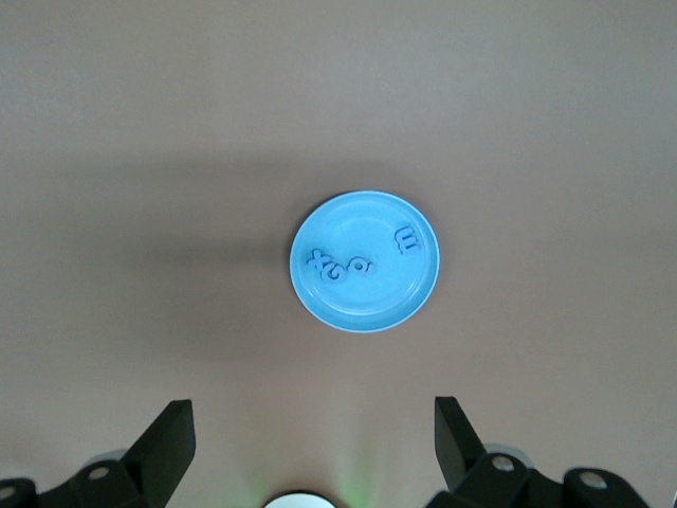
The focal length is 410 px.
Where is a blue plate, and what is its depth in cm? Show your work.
Position in the image: (365, 251)
Opposite edges: (290, 261), (439, 261)
Apparent span = 439 - 290 = 149 px
Real span ≈ 19.7 cm
Distance = focal length · real span / apparent span = 410 · 19.7 / 149 = 54.2 cm
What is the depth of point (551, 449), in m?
0.681
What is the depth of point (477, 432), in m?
0.663
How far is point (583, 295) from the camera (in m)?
0.591
